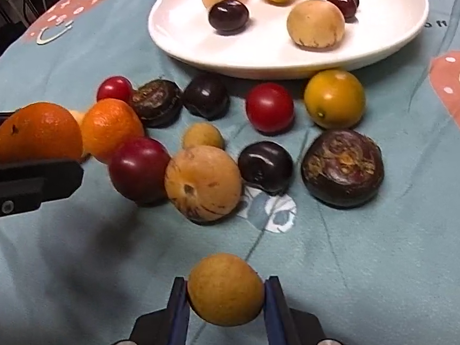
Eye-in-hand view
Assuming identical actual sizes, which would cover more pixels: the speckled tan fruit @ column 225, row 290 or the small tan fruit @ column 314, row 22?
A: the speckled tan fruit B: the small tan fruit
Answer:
A
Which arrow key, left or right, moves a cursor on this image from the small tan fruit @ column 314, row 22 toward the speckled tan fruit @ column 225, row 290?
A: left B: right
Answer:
A
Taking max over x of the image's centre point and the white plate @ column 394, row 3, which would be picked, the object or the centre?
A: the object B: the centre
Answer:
A
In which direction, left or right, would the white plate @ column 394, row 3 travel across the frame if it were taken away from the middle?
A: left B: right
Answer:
B
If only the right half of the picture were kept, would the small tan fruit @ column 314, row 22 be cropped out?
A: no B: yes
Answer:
A
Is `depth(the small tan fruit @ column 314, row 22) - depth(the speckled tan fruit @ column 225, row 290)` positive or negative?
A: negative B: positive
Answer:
B
